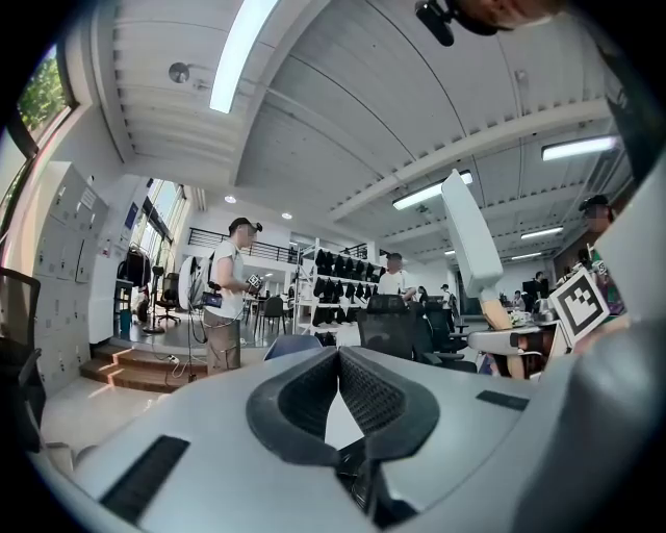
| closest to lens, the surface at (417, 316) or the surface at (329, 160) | The surface at (417, 316). |
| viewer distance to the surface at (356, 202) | 8.5 ft. |
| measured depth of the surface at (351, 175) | 7.0 ft. |
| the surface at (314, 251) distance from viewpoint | 7.6 ft. |
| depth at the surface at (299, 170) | 6.7 ft. |
